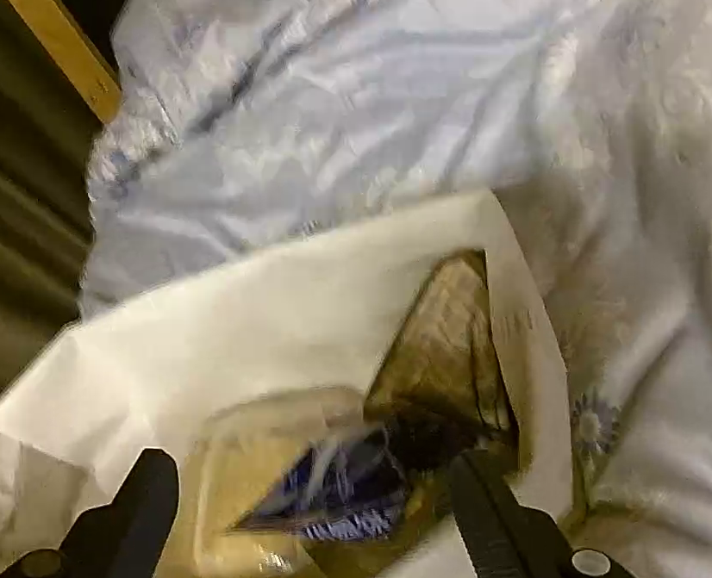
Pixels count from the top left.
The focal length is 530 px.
the point at (116, 351) vs the point at (84, 121) nearer: point at (116, 351)
lens-to-point at (340, 530) distance (cm): 15.6
the point at (26, 435) z distance from camera (cm): 27.4
range to the point at (596, 0) (cm): 26.2
the point at (587, 42) camera range (cm): 25.9
straight-line distance the point at (116, 351) to the point at (596, 0) (cm): 34.7
